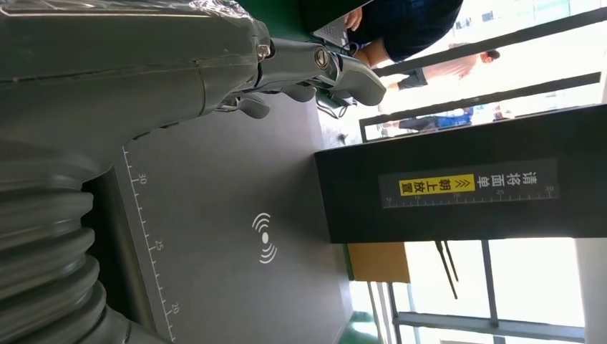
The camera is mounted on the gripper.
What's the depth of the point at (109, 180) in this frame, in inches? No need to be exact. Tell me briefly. It's 9 inches away.
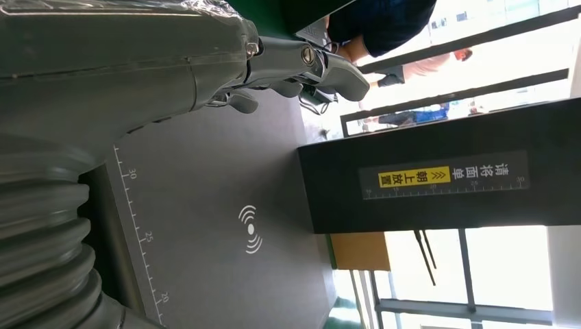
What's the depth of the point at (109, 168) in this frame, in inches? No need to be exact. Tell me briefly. It's 9 inches away.
